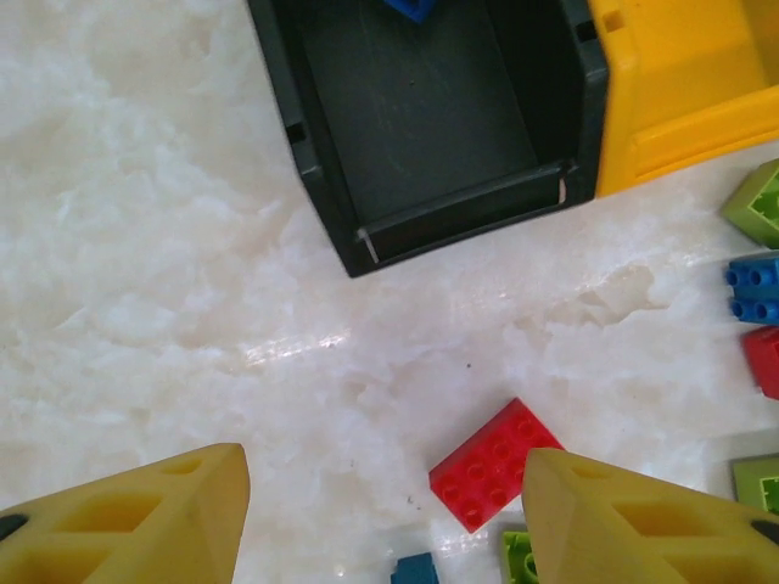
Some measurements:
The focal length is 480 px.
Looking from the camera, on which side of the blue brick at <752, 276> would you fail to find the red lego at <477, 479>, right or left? right
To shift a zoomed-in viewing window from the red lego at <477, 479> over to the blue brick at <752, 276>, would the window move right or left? right
